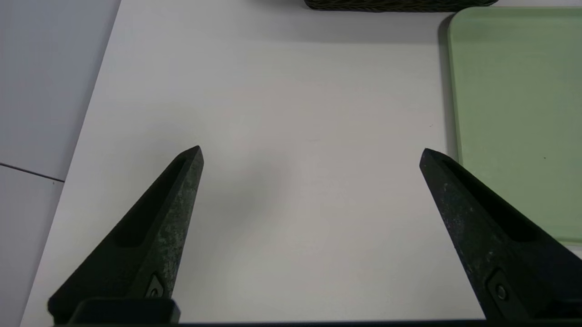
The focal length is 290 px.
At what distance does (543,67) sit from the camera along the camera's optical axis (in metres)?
0.326

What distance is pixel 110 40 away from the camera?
38.6 cm

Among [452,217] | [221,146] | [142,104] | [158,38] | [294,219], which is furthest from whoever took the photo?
[158,38]

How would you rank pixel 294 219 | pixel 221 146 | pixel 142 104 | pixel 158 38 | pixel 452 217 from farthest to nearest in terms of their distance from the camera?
pixel 158 38
pixel 142 104
pixel 221 146
pixel 294 219
pixel 452 217

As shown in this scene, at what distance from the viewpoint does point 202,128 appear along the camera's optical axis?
1.106 ft

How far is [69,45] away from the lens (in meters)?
0.324

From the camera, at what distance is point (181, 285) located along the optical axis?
0.287m

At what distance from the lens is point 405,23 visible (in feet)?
1.180

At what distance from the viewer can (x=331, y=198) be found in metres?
0.302

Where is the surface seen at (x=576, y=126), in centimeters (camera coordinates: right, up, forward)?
(29.8, 4.0, 30.3)

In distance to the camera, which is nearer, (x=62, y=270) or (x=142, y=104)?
(x=62, y=270)

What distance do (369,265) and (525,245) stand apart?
0.221 metres

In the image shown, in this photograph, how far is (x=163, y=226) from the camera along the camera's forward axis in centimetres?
8.0

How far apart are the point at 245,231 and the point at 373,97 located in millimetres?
204

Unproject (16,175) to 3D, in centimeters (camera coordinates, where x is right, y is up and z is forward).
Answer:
(-26.0, -1.0, 27.6)

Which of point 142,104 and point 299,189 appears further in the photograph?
point 142,104

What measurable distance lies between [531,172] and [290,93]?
264mm

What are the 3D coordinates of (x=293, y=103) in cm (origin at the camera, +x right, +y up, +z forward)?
(0.3, 7.1, 33.8)

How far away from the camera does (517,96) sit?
31.8 centimetres

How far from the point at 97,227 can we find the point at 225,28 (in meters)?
0.280

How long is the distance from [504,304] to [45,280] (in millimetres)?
388

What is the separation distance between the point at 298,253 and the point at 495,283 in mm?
222

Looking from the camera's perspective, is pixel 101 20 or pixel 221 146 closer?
pixel 221 146
